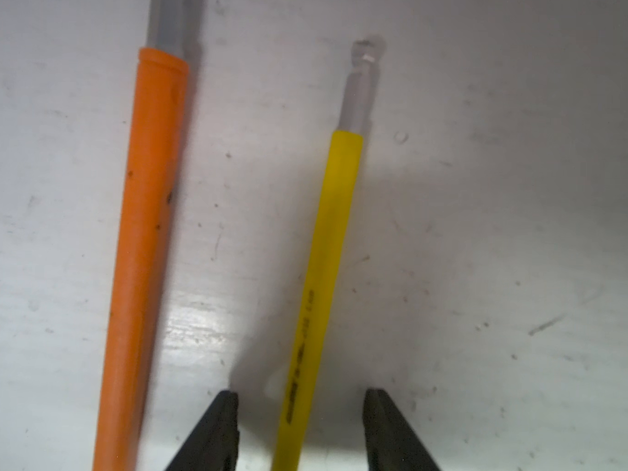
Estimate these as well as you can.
Input: What's the approach distance from the fingertips to the orange-sleeved steel hex key near (160,89)? Report lengths in cm.
Output: About 1.2 centimetres
Input: how do i move the hand so it points straight at the orange-sleeved steel hex key near (160,89), left/right and up/down
Report lengths in cm.
Output: Left 3.1 centimetres, up 8.3 centimetres
